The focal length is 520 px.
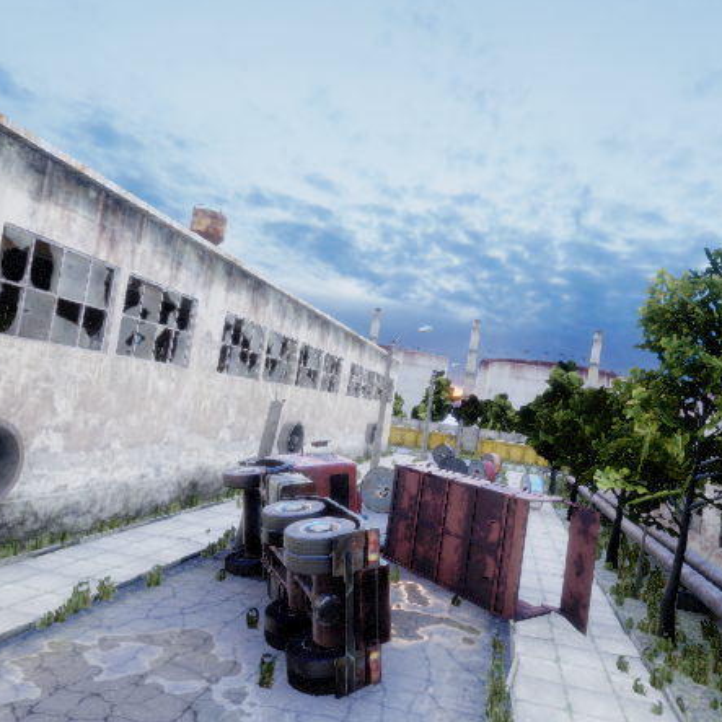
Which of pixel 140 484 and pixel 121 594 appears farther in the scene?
pixel 140 484

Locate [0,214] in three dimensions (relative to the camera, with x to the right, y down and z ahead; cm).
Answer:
(-813, -329, 1314)

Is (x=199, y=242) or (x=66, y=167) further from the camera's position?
(x=199, y=242)

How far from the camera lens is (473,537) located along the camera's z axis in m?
14.0

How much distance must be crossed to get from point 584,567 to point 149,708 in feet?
32.4

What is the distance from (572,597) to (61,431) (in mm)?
14518

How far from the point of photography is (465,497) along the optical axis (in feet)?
47.6

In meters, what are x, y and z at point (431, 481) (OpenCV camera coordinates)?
(2.23, 3.77, 15.76)

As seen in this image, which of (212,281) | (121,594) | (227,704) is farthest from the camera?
(212,281)

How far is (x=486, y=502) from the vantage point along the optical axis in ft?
45.4

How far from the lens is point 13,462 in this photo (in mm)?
13374

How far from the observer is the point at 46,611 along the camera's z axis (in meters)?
10.9

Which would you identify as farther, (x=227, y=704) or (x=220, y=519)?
(x=220, y=519)

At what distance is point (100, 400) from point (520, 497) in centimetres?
1258

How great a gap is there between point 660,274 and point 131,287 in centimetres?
1878

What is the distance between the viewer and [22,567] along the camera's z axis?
43.2 feet

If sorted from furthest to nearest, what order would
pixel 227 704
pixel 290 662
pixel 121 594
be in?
1. pixel 121 594
2. pixel 290 662
3. pixel 227 704

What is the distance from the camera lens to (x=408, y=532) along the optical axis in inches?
639

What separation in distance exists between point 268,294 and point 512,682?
20.2 meters

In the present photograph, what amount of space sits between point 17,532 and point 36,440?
7.74 ft

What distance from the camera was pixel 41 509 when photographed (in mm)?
14937

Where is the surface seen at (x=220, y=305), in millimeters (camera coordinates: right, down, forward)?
(-5541, -2163, 22149)

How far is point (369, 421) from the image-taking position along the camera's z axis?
1846 inches
